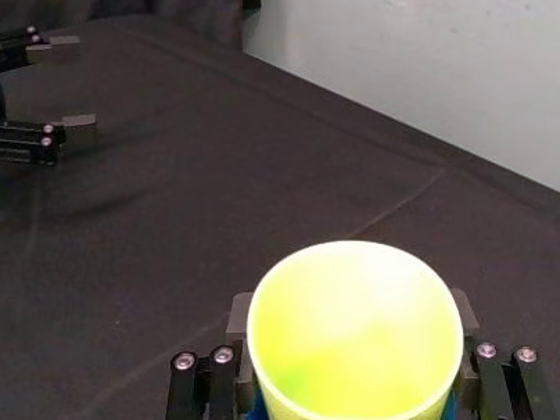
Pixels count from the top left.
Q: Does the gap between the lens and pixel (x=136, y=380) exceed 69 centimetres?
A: no
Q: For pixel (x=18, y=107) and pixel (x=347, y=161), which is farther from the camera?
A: pixel (x=18, y=107)
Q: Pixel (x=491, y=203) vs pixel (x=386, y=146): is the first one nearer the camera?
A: yes
